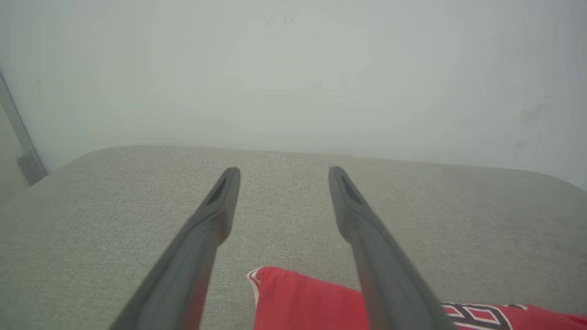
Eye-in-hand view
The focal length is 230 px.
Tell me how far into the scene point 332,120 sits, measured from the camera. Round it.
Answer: 24 inches.
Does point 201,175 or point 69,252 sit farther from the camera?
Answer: Point 201,175.
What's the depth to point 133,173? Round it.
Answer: 14 inches.
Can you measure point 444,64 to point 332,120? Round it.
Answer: 12 inches.
